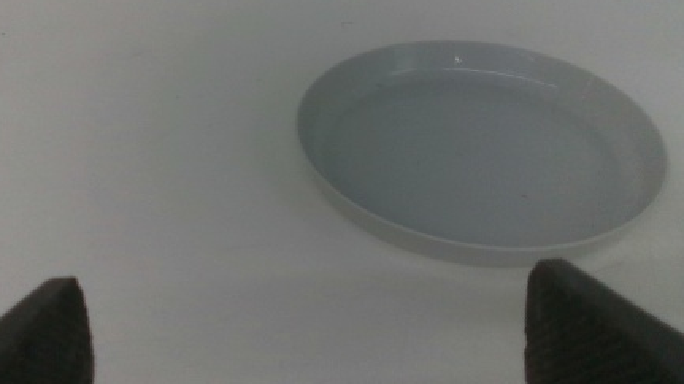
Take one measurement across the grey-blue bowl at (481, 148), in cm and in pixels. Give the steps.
Real size ≈ 18.2 cm
Opposite edges: (303, 147), (666, 157)
Apparent size = √((666 − 303)² + (157 − 147)²) = 363 px
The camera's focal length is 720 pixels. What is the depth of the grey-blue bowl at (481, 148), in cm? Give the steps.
Distance = focal length × real size ÷ apparent size = 720 × 18.2 ÷ 363 = 36.1 cm
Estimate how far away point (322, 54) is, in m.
0.47
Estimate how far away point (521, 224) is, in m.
0.33
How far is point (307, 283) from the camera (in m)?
0.31
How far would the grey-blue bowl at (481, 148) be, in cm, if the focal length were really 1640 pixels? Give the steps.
Distance = focal length × real size ÷ apparent size = 1640 × 18.2 ÷ 363 = 82.2 cm
